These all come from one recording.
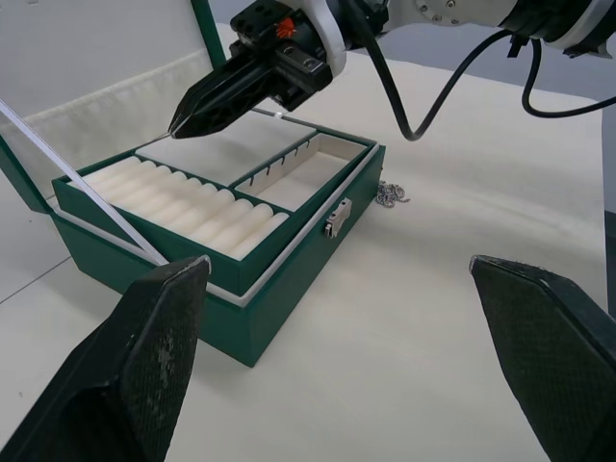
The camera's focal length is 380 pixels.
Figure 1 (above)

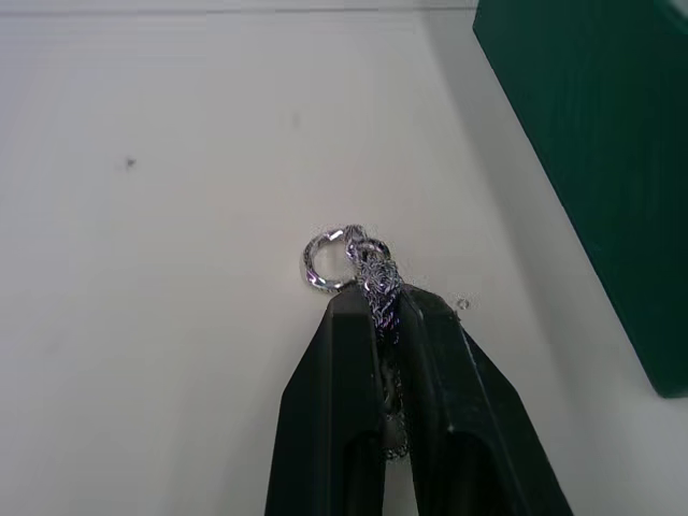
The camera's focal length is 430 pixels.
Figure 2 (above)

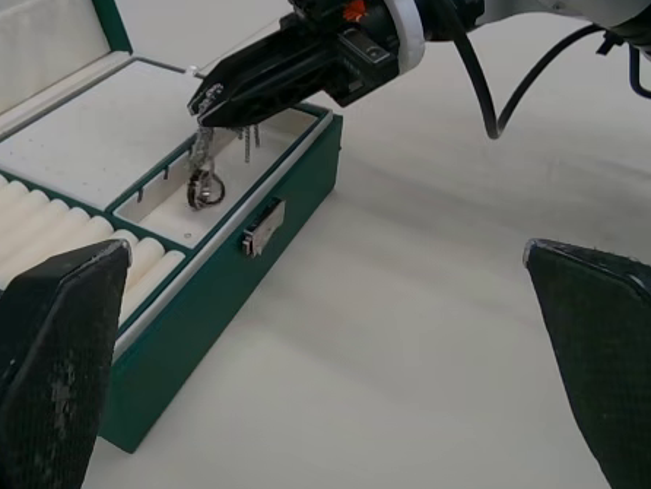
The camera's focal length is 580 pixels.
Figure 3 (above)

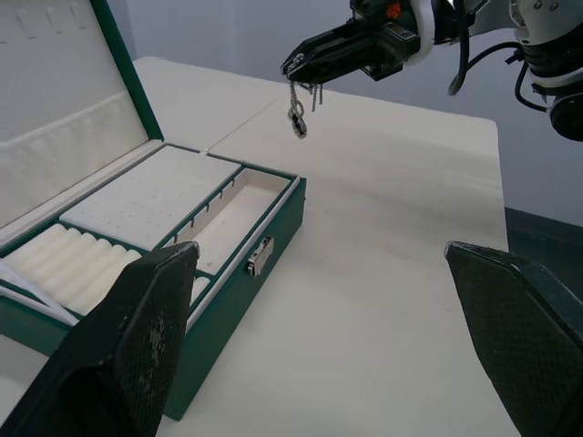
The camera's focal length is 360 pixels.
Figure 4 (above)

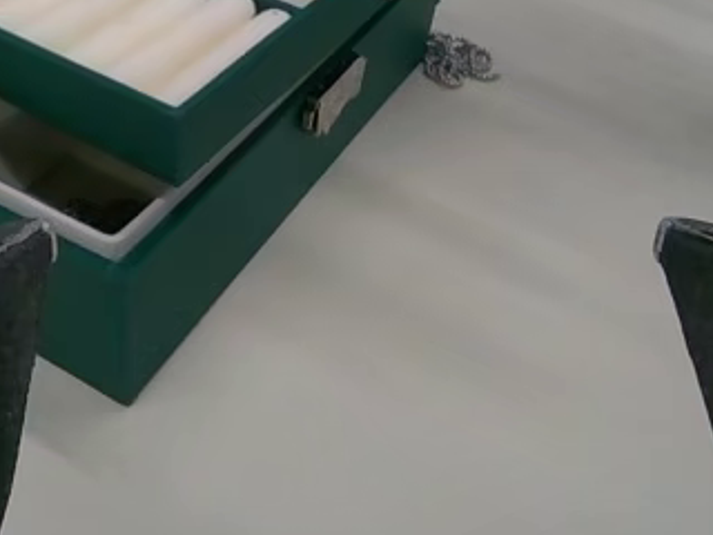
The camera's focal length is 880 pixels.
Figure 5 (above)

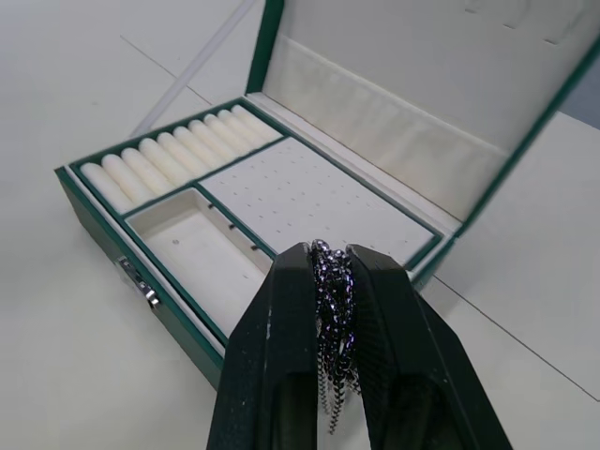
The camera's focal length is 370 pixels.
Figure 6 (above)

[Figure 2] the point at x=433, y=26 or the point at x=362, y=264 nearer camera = the point at x=362, y=264
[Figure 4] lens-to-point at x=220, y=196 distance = 32.5 centimetres
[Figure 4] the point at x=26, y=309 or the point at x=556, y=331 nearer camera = the point at x=556, y=331
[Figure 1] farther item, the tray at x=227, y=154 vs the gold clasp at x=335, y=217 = the tray
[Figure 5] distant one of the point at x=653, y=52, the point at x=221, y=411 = the point at x=653, y=52
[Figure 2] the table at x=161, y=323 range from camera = 11.0 centimetres
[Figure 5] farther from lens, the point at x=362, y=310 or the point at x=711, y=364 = the point at x=362, y=310
